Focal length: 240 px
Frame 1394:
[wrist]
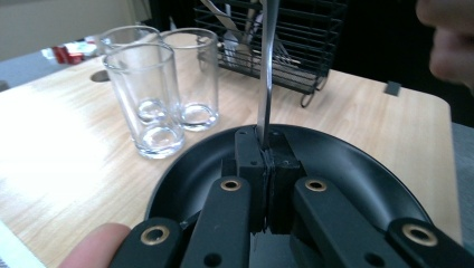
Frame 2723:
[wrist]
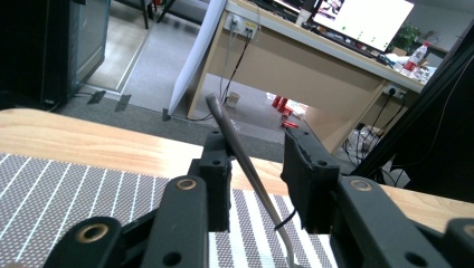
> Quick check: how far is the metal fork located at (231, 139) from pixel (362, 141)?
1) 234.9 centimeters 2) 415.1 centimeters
1
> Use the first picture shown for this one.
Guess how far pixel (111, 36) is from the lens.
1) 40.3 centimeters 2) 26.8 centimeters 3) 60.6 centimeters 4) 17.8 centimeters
2
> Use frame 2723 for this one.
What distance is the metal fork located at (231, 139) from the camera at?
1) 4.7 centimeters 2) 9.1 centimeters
2
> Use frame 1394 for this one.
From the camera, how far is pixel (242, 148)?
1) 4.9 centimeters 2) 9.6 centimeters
2
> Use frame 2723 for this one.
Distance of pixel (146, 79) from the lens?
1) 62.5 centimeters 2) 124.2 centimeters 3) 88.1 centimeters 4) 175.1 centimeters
4
